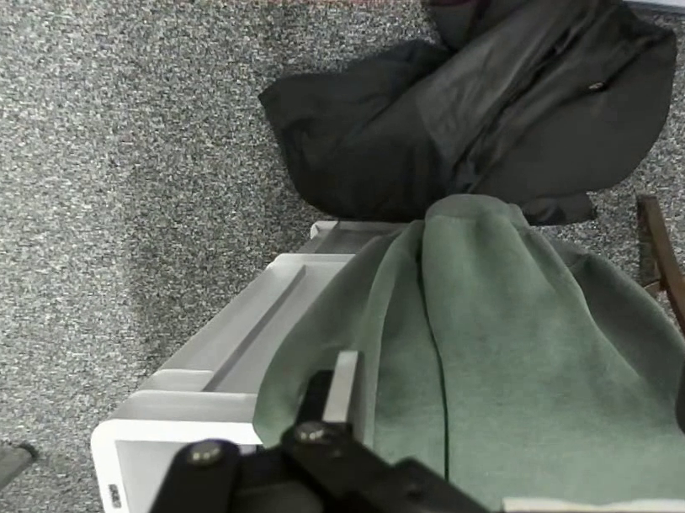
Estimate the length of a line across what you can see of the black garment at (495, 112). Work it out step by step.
Physical size ≈ 62.8 cm
Opposite edges: (266, 112), (666, 112)
Apparent size = 666 - 266 = 400 px
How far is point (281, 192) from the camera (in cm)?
104.3
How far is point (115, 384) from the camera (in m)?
1.18
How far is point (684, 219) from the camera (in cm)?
103.6
